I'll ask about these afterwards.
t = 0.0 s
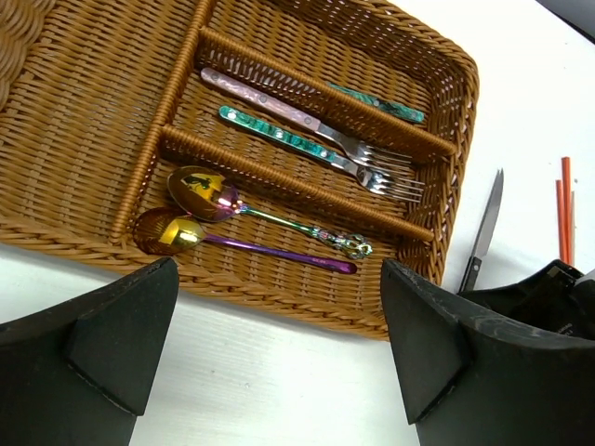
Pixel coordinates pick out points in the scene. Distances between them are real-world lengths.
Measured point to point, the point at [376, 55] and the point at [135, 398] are 39 centimeters apart.
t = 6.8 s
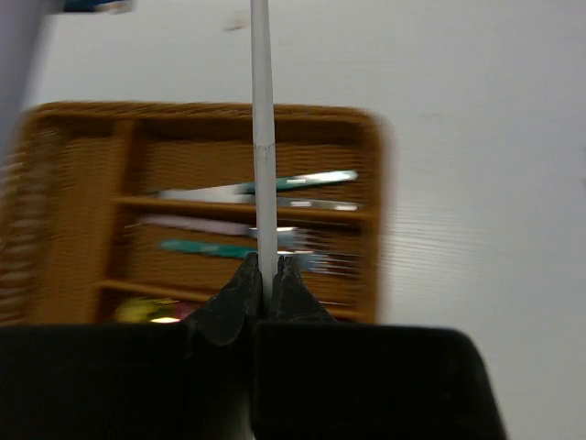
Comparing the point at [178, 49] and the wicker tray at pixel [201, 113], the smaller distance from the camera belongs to the wicker tray at pixel [201, 113].
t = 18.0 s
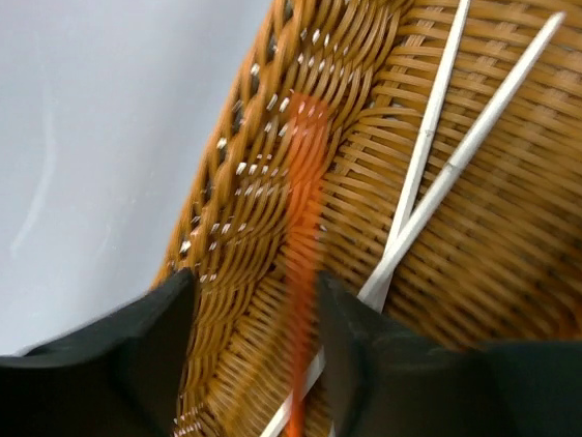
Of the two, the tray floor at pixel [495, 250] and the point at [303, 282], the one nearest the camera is the tray floor at pixel [495, 250].
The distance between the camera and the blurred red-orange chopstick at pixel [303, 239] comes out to 20 centimeters.
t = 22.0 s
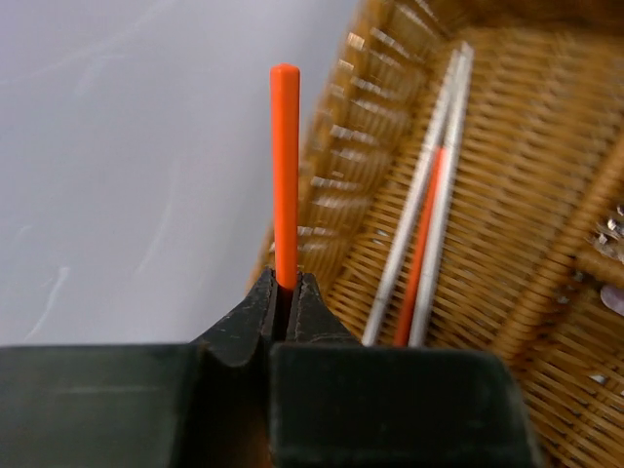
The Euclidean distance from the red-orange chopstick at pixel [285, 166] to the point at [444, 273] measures 13 centimeters.
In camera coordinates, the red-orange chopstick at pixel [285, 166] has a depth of 10 centimeters.
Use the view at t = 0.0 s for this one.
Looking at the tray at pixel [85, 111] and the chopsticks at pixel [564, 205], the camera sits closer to the tray.
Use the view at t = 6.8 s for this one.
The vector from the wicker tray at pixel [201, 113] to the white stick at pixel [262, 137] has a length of 28 centimeters.
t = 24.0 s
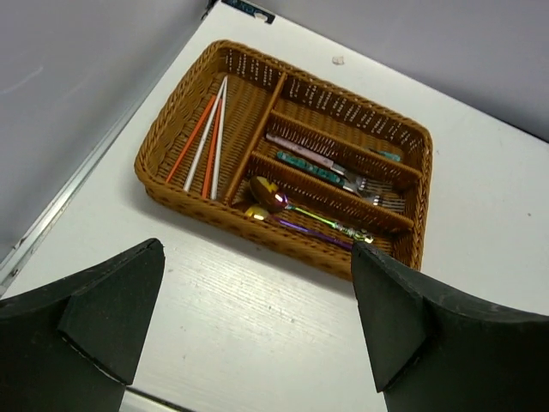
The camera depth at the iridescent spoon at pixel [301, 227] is 48 centimeters.
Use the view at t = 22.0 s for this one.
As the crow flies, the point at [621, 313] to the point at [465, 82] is 12 centimeters.
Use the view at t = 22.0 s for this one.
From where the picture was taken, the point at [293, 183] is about 10 centimeters away.
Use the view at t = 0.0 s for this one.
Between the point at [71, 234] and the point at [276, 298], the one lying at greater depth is the point at [276, 298].
